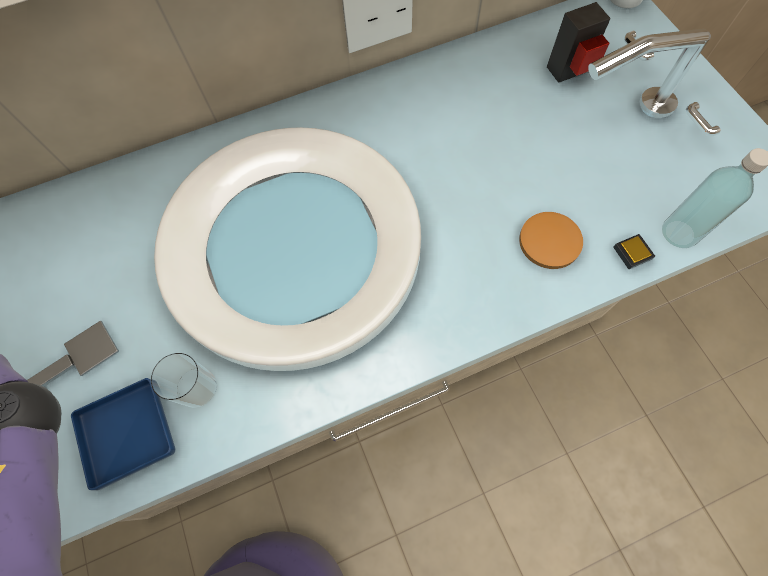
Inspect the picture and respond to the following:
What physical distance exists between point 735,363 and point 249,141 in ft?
5.632

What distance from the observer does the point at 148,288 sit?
2.919 ft

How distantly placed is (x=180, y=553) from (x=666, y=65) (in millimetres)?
1830

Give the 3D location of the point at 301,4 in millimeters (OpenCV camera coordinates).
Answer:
(-146, -501, 880)

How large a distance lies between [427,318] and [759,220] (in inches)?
24.93

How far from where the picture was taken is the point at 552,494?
5.101ft

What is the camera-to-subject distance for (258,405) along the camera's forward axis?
2.638 feet

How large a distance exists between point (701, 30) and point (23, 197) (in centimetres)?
127.3

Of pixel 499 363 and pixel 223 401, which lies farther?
pixel 499 363

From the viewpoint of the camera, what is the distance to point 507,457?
5.252 feet

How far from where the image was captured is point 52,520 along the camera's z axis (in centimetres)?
48.3

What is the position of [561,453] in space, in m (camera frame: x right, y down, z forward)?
(0.570, 0.531, 1.600)

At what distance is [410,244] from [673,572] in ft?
4.474

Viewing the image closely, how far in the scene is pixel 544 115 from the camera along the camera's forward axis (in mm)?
1010

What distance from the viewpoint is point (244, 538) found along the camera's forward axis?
1535 mm

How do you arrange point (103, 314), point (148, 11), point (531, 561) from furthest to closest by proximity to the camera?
point (531, 561), point (103, 314), point (148, 11)

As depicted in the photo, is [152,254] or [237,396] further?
[152,254]

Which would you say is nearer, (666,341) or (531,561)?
(531,561)

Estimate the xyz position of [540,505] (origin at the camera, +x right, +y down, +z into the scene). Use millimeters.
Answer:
(485, 674, 1544)

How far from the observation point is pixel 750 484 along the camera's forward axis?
1548mm

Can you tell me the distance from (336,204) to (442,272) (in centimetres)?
23.6

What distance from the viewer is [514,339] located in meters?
0.833

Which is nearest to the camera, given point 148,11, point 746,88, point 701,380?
point 148,11
